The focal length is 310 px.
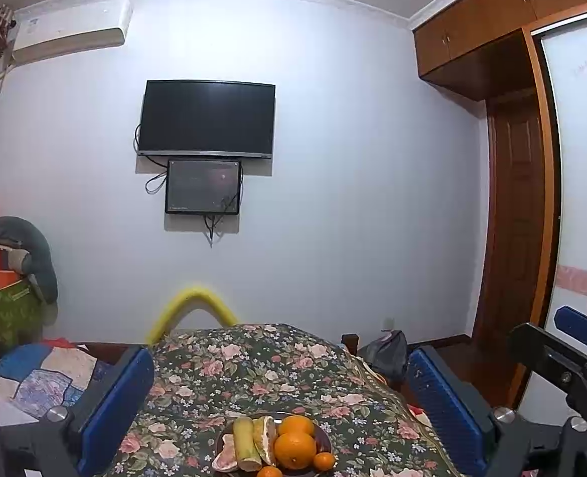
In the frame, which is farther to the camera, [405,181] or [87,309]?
[405,181]

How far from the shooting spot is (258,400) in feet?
2.101

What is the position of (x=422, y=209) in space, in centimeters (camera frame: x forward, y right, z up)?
(199.3, 88.8, 20.8)

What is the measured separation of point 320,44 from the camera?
1.707 m

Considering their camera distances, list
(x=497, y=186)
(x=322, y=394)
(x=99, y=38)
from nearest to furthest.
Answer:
(x=322, y=394) → (x=99, y=38) → (x=497, y=186)

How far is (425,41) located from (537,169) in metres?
1.183

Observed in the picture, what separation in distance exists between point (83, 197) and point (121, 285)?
550 millimetres

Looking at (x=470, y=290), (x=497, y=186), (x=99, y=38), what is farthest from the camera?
(x=470, y=290)

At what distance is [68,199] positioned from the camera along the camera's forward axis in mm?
1394

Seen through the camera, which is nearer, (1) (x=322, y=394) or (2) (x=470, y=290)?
(1) (x=322, y=394)

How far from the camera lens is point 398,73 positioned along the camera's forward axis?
1866mm

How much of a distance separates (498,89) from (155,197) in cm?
244.4

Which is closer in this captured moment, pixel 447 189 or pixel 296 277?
pixel 296 277

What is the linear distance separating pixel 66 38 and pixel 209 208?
4.751 ft

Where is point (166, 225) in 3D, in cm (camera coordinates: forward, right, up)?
(157.2, -68.2, 7.6)

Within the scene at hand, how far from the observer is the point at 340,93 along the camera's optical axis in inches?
69.62

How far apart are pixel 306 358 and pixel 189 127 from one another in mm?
1273

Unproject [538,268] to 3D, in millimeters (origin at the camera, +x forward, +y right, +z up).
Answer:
(1586, 1648, -166)

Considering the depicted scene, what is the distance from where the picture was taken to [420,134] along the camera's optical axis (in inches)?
76.58

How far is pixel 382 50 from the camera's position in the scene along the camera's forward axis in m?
1.821

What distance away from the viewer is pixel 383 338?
69.61 inches

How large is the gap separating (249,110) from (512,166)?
1862 millimetres

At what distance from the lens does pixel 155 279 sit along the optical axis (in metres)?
1.571
